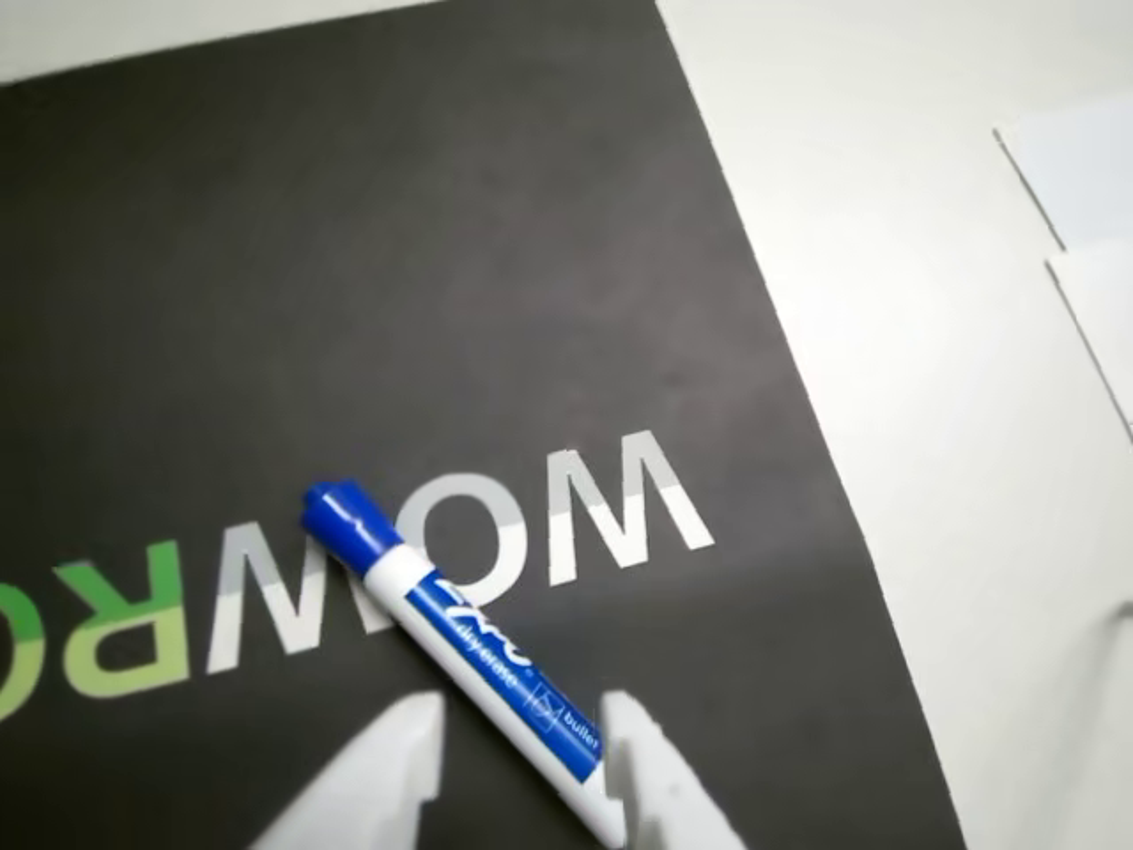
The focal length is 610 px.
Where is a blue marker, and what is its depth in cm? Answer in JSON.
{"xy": [462, 638], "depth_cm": 15.4}
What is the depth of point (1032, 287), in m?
0.207
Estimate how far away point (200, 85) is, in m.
0.203
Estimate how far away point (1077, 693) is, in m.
0.179
